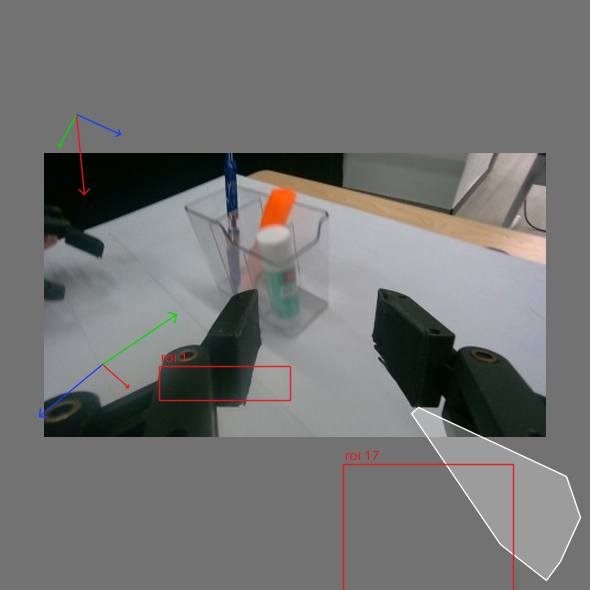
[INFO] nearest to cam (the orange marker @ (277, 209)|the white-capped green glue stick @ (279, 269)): the white-capped green glue stick
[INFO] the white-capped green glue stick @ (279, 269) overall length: 81 millimetres
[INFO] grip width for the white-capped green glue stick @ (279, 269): 23 millimetres
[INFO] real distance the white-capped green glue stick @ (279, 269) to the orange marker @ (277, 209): 61 millimetres
